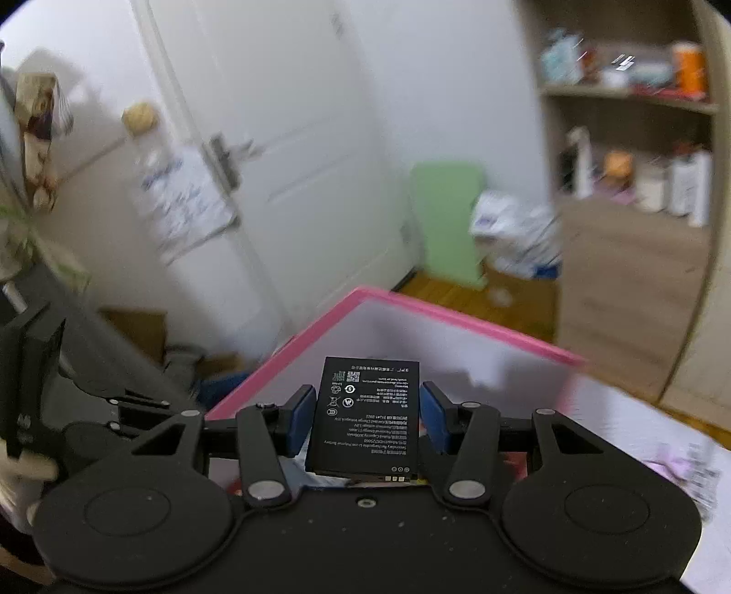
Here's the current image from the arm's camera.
* **point 451,191/point 334,68 farther from lens:** Point 451,191.
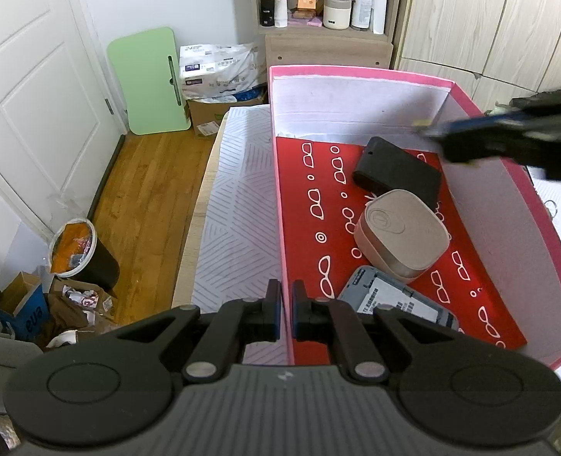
* **point 175,247/point 288,153 farther from lens:** Point 175,247.
